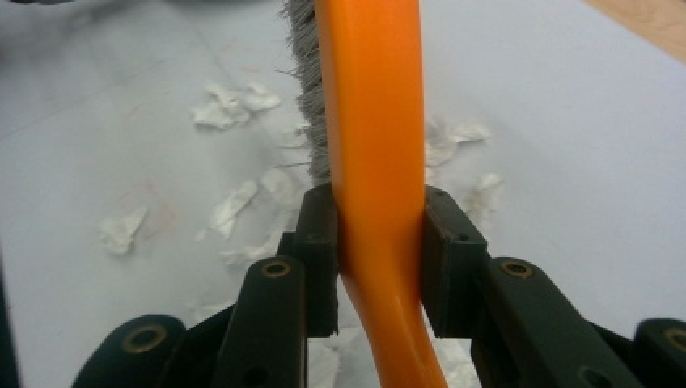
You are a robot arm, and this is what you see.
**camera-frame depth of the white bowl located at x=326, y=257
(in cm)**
White bowl not found

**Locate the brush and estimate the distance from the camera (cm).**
x=372, y=122, 8.3 cm

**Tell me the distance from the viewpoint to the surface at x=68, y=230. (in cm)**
24.4 cm

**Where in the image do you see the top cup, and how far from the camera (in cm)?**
No top cup visible

